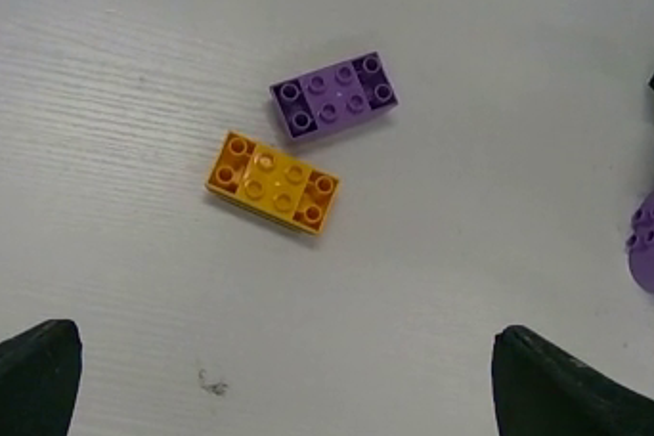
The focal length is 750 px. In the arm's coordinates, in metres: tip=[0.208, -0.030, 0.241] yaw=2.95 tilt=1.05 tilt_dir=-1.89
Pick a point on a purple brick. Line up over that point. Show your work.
Purple brick: at (335, 98)
Spot straight below the gripper: (196, 357)
Gap right in the picture ~ 0.067 m
Gap up in the picture ~ 0.134 m
Picture right, in the arm's axes = (cos(yaw), sin(yaw)) = (cos(2.95), sin(2.95)) = (-0.982, 0.190)
Picture up, in the arm's axes = (-sin(yaw), cos(yaw)) = (-0.190, -0.982)
Move = gap right * picture right + gap up * picture up = 0.067 * (-0.982, 0.190) + 0.134 * (-0.190, -0.982) = (-0.091, -0.119) m
Goal = tip + move = (0.208, -0.030) + (-0.091, -0.119) = (0.117, -0.149) m
Distance to move = sqrt((-0.091)**2 + (-0.119)**2) = 0.150 m
Lined up before moving (within 0.02 m)? 0.150 >= 0.02, so no
